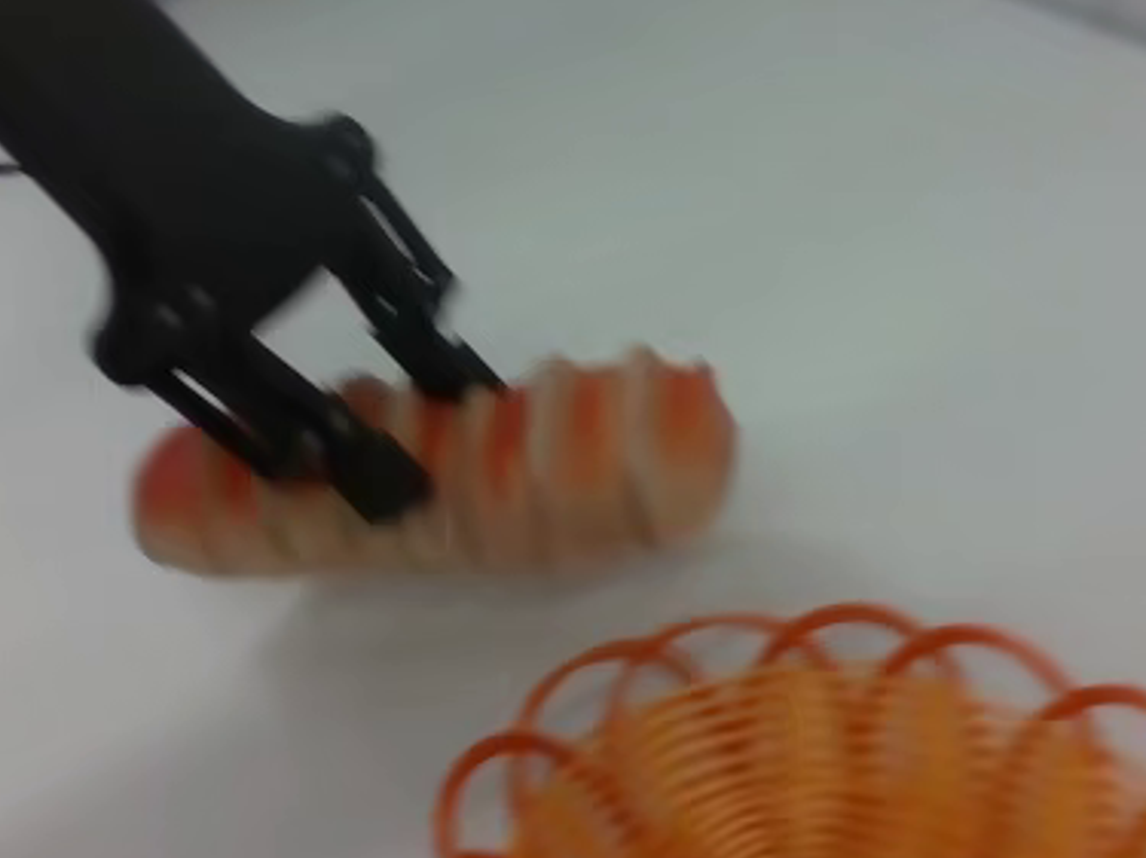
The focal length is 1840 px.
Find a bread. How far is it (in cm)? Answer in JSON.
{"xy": [573, 450], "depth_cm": 41.5}
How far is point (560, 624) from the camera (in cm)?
45.3
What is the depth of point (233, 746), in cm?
44.5
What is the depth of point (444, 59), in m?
0.771
